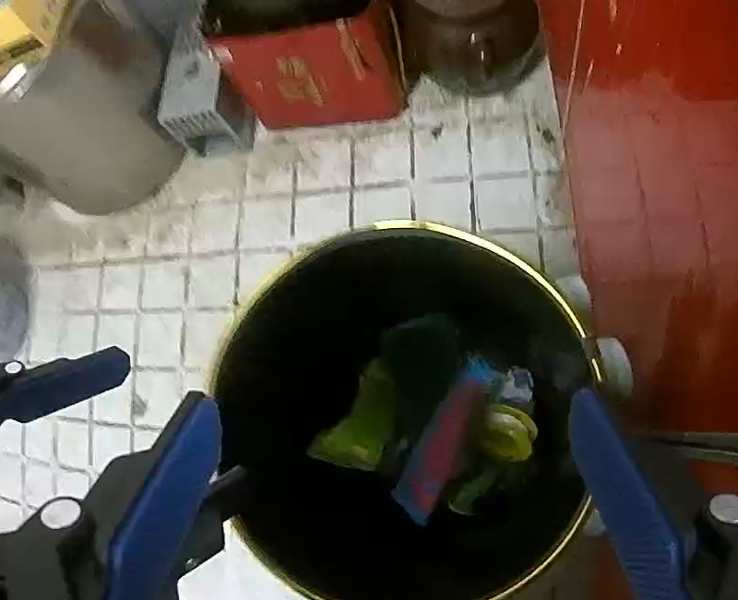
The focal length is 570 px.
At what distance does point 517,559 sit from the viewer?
1.064 ft

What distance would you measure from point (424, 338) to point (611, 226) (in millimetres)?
194

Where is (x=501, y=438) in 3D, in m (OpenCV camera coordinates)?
(0.107, 0.114, 0.447)

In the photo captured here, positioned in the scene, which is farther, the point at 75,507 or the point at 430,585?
the point at 430,585

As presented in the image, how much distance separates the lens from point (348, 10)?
0.668 metres

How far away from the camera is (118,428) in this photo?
2.994 feet

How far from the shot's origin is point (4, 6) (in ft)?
1.714

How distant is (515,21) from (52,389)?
0.775 metres

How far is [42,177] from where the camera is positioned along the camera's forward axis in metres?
0.845

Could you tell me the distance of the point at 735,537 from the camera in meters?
0.062

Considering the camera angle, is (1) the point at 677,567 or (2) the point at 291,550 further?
(2) the point at 291,550

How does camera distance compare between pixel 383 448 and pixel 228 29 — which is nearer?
pixel 383 448

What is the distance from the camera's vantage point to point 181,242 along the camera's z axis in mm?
959

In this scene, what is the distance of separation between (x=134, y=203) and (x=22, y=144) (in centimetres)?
27.5

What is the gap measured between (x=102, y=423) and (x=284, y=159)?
0.573 meters

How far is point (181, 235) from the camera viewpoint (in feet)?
3.158

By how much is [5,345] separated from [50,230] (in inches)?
10.18

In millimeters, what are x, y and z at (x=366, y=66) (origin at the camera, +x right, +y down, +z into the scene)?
(-6, -332, 761)

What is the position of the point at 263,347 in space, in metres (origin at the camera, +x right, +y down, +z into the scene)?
(-0.073, 0.033, 0.387)

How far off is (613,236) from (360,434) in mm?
273

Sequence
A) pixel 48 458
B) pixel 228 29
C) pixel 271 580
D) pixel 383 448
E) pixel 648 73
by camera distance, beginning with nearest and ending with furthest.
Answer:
pixel 648 73 < pixel 383 448 < pixel 228 29 < pixel 271 580 < pixel 48 458

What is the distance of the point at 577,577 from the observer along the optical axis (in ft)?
2.275

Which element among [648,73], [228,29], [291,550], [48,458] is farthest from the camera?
[48,458]
